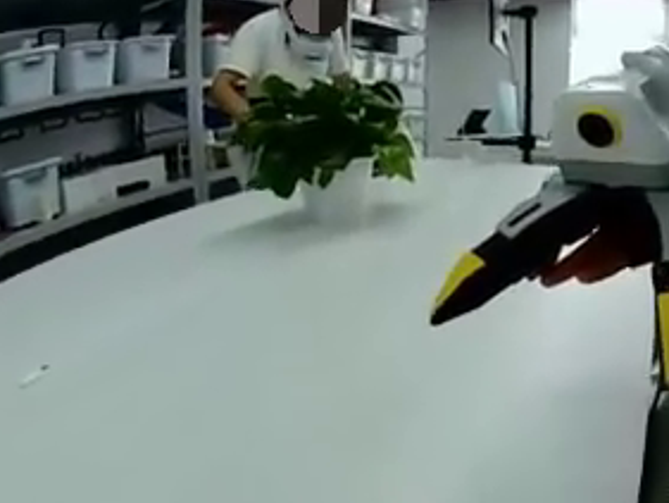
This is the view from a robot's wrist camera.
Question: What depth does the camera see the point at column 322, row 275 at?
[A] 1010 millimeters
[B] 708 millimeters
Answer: [B] 708 millimeters

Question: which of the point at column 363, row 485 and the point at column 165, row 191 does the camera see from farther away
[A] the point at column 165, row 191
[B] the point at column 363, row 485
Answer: [A] the point at column 165, row 191

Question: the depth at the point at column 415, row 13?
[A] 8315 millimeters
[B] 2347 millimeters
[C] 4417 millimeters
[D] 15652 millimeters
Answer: [C] 4417 millimeters

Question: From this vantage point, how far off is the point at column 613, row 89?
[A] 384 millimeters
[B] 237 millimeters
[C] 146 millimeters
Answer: [B] 237 millimeters

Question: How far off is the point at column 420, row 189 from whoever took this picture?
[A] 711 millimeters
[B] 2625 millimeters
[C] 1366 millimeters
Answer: [C] 1366 millimeters

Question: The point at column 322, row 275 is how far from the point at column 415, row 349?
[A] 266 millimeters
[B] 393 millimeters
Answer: [A] 266 millimeters

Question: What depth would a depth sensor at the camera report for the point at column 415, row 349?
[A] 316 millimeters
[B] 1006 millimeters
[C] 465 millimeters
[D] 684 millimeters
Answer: [C] 465 millimeters

